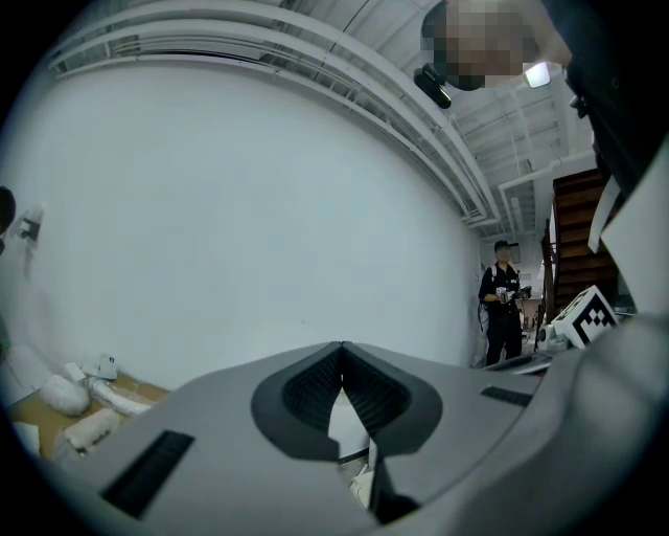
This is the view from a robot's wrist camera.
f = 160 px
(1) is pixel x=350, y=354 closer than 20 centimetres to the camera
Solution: yes
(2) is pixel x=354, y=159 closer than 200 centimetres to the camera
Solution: yes
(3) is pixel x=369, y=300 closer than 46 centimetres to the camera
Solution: no
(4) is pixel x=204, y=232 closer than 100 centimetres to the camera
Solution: yes
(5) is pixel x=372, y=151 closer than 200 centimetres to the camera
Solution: yes
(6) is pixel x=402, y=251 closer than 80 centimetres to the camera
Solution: no
